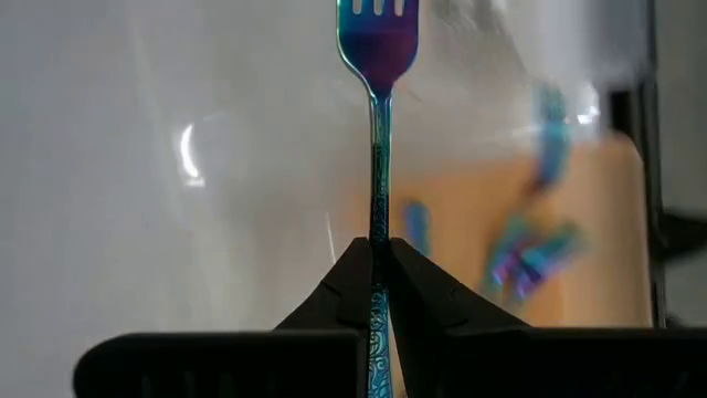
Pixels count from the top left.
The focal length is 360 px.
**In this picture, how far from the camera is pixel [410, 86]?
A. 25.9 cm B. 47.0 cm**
A

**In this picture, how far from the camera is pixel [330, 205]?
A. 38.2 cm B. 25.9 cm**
B

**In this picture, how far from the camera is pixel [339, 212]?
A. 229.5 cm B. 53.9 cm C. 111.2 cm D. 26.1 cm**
D

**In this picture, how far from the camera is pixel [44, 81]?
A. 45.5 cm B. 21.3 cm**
B

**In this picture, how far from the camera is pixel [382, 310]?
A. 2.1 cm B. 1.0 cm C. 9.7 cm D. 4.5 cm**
C

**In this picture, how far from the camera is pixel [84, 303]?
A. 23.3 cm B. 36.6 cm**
A

